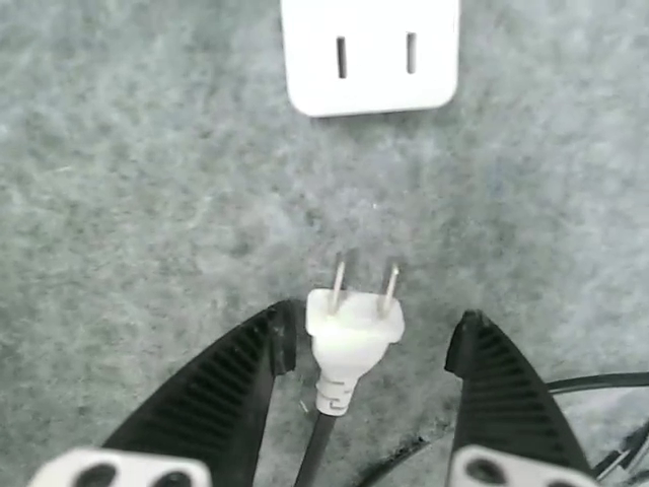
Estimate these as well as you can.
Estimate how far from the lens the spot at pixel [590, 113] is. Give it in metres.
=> 0.109 metres.
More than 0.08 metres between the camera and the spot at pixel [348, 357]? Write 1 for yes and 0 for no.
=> 1
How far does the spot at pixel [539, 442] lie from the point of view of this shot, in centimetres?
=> 8.1 centimetres.
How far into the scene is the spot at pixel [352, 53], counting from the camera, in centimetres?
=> 8.1 centimetres.
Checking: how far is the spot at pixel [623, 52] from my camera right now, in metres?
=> 0.103 metres.
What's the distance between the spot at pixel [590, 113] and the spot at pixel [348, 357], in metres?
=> 0.083 metres.
